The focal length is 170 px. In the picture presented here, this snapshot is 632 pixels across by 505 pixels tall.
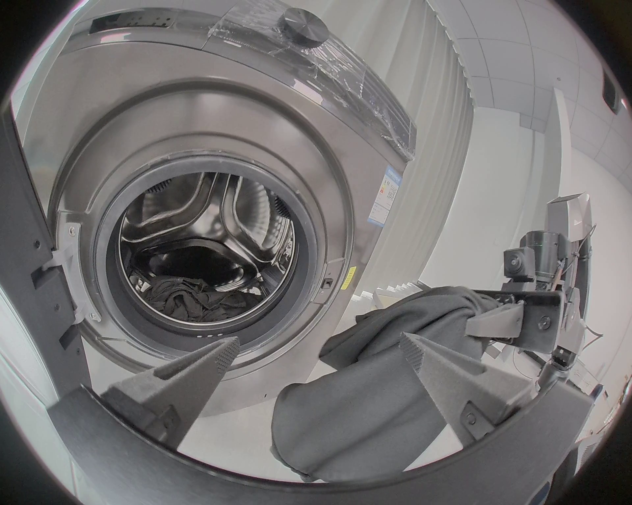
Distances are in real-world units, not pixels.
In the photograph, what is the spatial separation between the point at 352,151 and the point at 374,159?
0.165ft

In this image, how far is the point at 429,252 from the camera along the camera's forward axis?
2.066 metres

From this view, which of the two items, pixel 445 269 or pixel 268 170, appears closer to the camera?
pixel 268 170

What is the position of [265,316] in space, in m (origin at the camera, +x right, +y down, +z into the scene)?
(-0.107, 0.137, 0.344)

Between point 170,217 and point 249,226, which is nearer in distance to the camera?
point 170,217

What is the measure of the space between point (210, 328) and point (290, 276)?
196 mm

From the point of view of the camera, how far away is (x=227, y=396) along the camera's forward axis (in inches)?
12.02

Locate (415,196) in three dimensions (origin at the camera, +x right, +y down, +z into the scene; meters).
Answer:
(0.780, -0.435, 1.185)

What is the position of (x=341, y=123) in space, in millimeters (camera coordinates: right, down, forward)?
(34, -165, 187)

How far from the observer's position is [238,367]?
0.957ft

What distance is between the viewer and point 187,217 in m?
0.366

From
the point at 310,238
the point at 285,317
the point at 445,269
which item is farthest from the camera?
the point at 445,269

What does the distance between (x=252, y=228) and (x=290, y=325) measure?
1.037 ft

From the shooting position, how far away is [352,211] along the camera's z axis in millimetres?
271

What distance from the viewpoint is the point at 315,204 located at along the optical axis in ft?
0.776

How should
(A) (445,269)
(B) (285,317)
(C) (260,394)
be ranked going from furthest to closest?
(A) (445,269) → (C) (260,394) → (B) (285,317)

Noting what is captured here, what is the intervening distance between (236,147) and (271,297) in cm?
29.5

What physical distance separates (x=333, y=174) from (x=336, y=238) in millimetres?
106

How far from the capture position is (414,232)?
1.454m

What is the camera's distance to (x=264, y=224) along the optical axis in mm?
527

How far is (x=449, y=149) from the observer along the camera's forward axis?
1.250 meters

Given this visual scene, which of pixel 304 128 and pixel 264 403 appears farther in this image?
pixel 264 403

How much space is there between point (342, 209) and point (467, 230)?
2.441m
